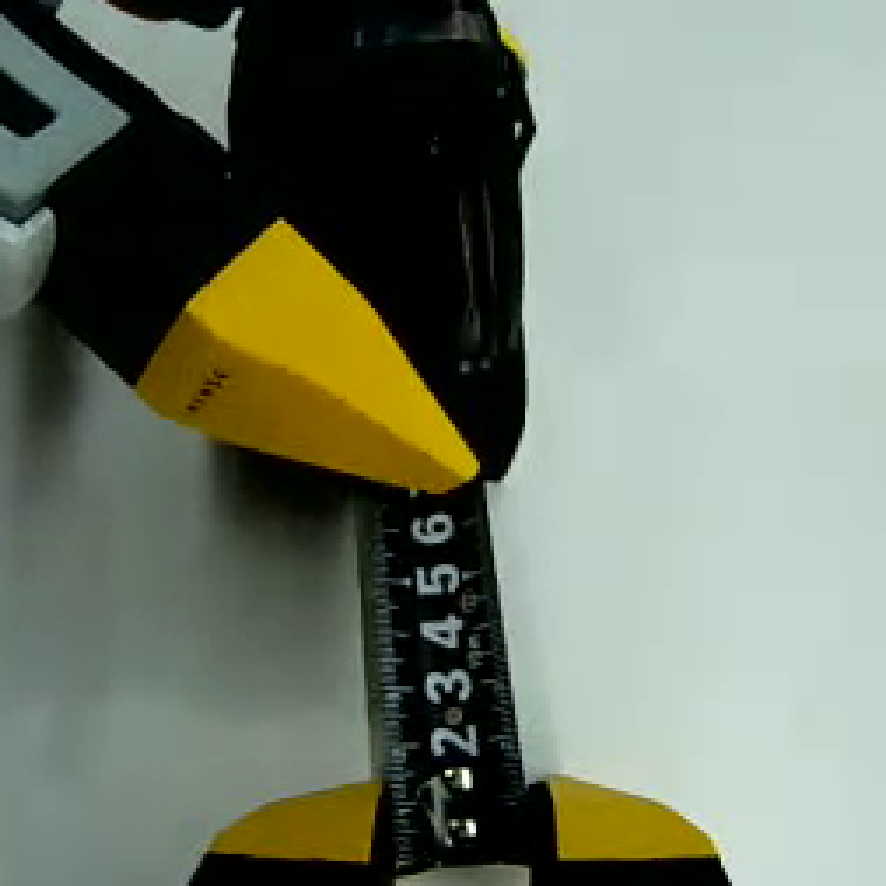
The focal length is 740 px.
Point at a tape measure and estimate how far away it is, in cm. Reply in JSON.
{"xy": [443, 712], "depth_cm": 11.4}
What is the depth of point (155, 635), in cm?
14.6
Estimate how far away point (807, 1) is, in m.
0.24
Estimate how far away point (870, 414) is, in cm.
16.1
